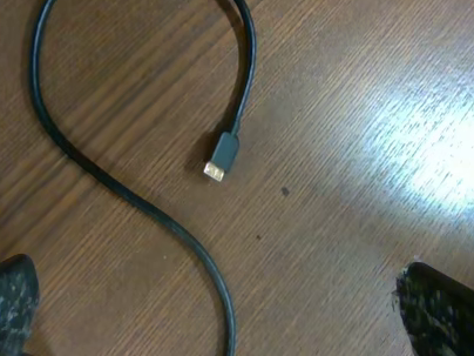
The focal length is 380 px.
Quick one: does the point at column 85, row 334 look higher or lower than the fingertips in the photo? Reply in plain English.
The point at column 85, row 334 is lower in the photo.
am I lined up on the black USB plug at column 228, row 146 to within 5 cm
Yep
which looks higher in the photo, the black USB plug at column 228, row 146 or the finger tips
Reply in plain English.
The black USB plug at column 228, row 146 is higher in the photo.
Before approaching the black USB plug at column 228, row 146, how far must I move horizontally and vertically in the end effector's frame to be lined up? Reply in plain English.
You'd move 0.1 cm to the right and 2.3 cm down.
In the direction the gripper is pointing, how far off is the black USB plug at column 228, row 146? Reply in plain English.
12.1 cm more.
